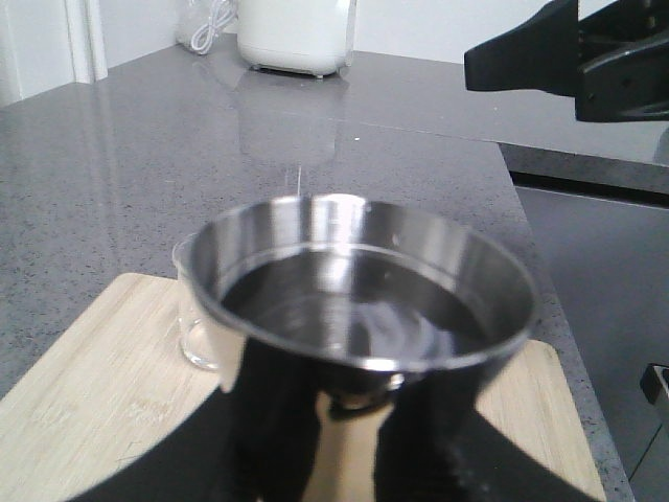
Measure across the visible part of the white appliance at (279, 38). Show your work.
Real size ≈ 20.8 cm
Edge pixels: (237, 38), (352, 38)
Size in the image = 352 - 237 = 115 px
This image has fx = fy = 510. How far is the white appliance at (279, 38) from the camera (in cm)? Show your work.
Distance = focal length * real size / size in the image = 510 * 20.8 / 115 = 92.2 cm
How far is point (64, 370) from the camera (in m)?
0.259
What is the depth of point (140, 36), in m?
0.940
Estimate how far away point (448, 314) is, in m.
0.096
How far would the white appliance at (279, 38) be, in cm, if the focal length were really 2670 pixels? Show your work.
Distance = focal length * real size / size in the image = 2670 * 20.8 / 115 = 482.9 cm
